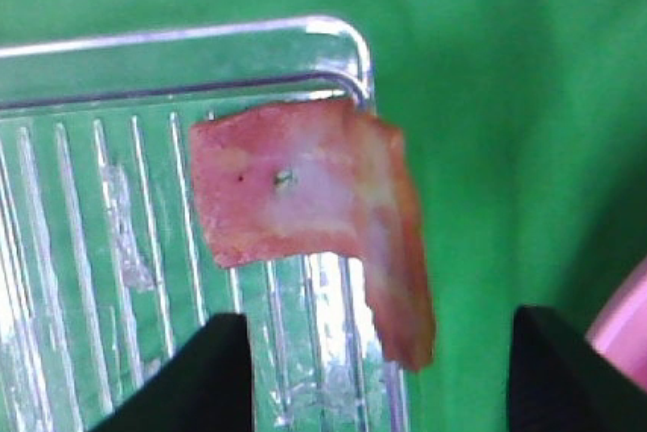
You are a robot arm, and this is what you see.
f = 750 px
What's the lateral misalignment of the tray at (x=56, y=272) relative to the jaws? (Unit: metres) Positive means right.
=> -0.093
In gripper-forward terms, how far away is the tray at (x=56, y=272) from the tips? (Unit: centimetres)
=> 9.7
